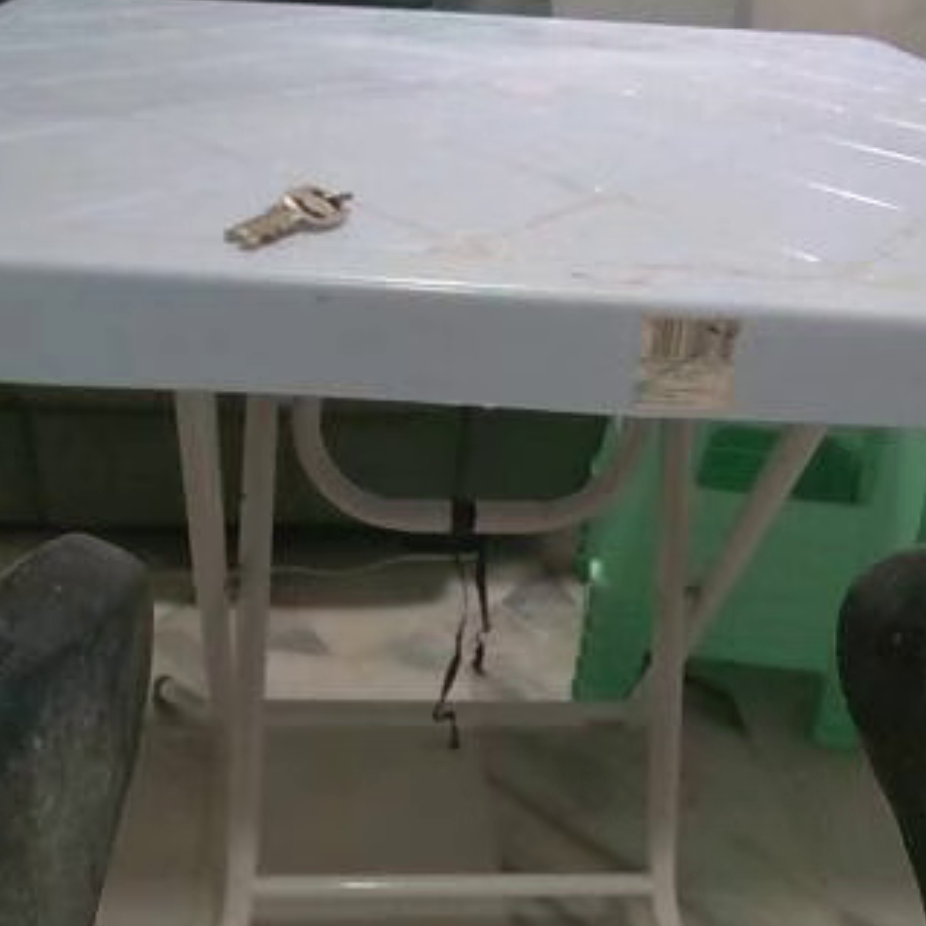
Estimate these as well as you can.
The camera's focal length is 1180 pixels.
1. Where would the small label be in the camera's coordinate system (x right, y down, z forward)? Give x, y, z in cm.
(9.0, -5.2, 39.3)
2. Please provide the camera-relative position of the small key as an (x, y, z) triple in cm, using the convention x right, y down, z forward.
(-3.9, -11.6, 41.8)
